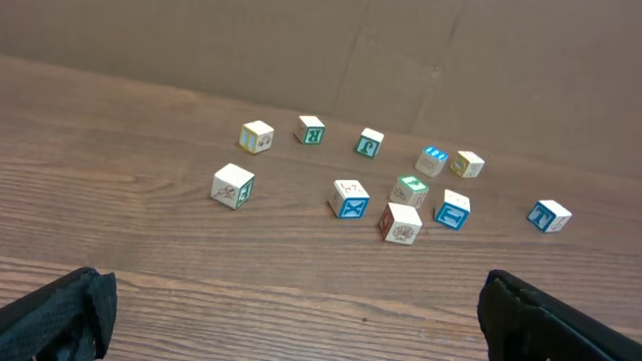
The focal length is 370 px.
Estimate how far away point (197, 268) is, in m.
0.300
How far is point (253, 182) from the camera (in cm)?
38.2
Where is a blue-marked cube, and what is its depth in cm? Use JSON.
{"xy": [550, 215], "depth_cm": 46.4}
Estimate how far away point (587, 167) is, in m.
0.719
